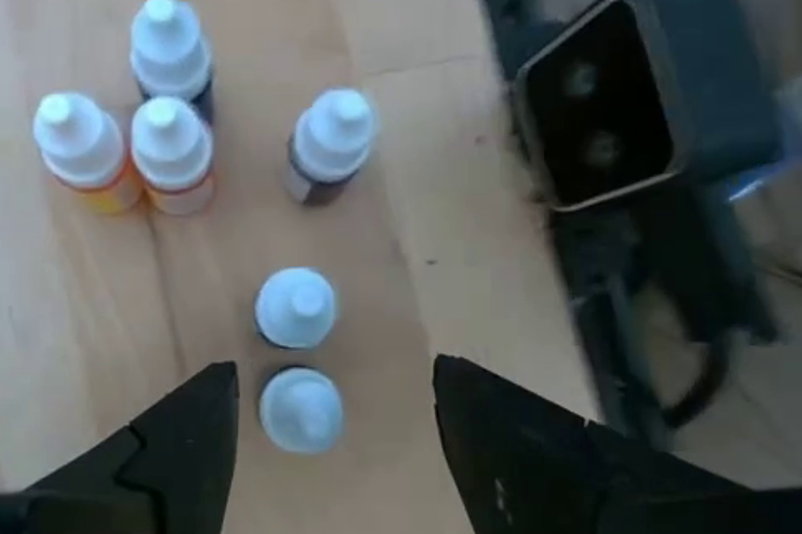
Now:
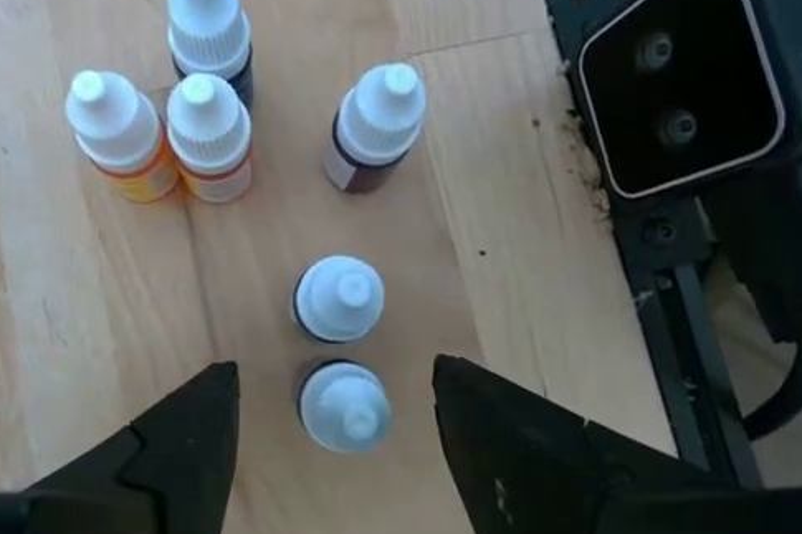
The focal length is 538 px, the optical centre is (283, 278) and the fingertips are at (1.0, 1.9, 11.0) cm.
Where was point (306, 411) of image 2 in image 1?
[265, 413]
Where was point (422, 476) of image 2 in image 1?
[373, 475]
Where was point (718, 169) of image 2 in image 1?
[633, 188]
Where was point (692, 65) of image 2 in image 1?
[610, 94]
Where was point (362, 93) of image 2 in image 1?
[315, 117]
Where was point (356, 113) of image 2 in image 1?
[310, 135]
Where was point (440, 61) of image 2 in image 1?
[390, 83]
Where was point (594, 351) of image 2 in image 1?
[535, 353]
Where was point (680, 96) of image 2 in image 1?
[601, 122]
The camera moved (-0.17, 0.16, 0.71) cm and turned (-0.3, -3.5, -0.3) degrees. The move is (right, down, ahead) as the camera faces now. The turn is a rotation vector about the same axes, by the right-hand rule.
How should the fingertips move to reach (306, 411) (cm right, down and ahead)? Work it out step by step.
Match in image 1: (265, 413)
Lens distortion: small
With the camera's turn undone = (265, 413) rotated by (0.3, 3.5, 0.3) degrees = (297, 410)
Shift in x = 297 - 306 = -9 px, too small to triangulate
Estimated depth ≈ 10.3 cm
Right of the camera = (x - centre x) * depth / focal length = (306 - 283) * 10.3 / 538 = 0.4 cm
Down from the camera = (y - centre y) * depth / focal length = (411 - 278) * 10.3 / 538 = 2.5 cm
Offset = (right, down, depth) - fingertips = (0.4, 2.5, 10.3) - (1.0, 1.9, 11.0) = (-0.6, 0.6, -0.7) cm
Between the fingers? yes
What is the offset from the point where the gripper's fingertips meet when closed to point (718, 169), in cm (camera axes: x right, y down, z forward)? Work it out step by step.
Match in image 1: (633, 188)
Lens distortion: small
With the camera's turn undone = (633, 188) rotated by (0.3, 3.5, 0.3) degrees = (683, 183)
Shift in x = 683 - 718 = -35 px
Pixels from centre = 683 - 283 = 400 px
Depth = (focal length * move right - pixels from centre * move ahead) / shift = (538 * (-0.17) - 400 * 0.71) / (-35) = (-91.46 - 284) / (-35) = -375.46 / (-35) = 10.7 cm
Right of the camera ≈ 8.8 cm
Down from the camera ≈ -2.2 cm
Offset = (right, down, depth) - fingertips = (8.8, -2.2, 10.7) - (1.0, 1.9, 11.0) = (7.8, -4.1, -0.3) cm
Between the fingers? no
